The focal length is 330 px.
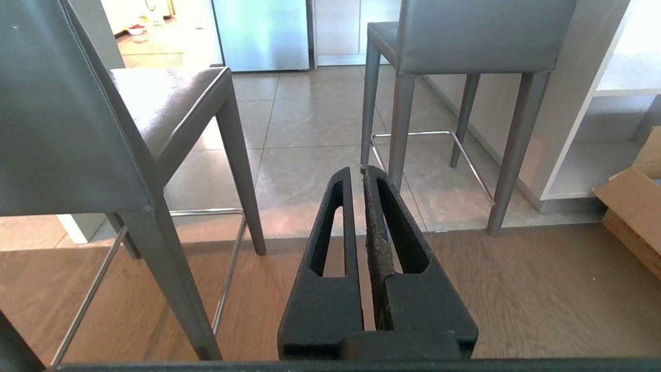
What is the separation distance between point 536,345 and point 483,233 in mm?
376

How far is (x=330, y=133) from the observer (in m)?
1.65

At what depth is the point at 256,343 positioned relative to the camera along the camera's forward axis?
31.48 inches

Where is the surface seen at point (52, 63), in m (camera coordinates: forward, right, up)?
(0.274, -0.233, 0.103)

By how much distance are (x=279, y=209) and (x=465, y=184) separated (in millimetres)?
720

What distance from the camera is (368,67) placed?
44.10 inches

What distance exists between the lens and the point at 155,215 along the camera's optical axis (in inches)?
15.35

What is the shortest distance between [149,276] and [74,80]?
0.82 metres

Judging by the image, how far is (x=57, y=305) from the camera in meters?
0.89

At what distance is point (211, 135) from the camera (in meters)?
1.66

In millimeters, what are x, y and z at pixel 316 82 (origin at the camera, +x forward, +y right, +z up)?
(2224, -116, 704)

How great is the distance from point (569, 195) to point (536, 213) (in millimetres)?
131

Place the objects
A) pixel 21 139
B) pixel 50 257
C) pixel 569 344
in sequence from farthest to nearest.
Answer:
1. pixel 50 257
2. pixel 569 344
3. pixel 21 139

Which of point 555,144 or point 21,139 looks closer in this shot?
point 21,139

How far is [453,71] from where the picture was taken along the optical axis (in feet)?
2.51

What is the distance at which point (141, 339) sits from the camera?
31.85 inches

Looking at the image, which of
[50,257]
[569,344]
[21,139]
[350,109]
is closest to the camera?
[21,139]

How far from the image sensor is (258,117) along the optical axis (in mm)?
1816

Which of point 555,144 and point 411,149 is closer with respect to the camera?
point 555,144

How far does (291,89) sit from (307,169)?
3.102ft

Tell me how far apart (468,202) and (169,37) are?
3.30 metres

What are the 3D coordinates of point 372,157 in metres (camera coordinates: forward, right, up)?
(1.470, 0.167, 0.134)

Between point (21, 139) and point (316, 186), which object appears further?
point (316, 186)
